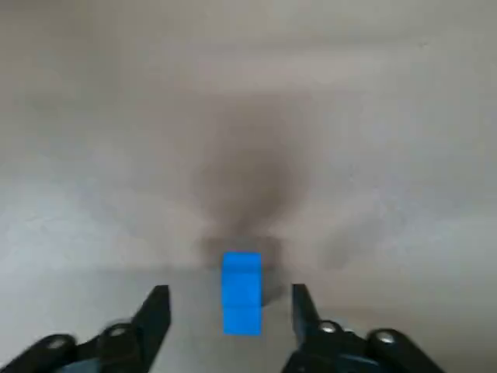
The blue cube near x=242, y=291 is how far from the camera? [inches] ~5.4 inches
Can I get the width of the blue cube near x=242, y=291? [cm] ~1.9 centimetres
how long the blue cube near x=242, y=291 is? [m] ~0.041 metres
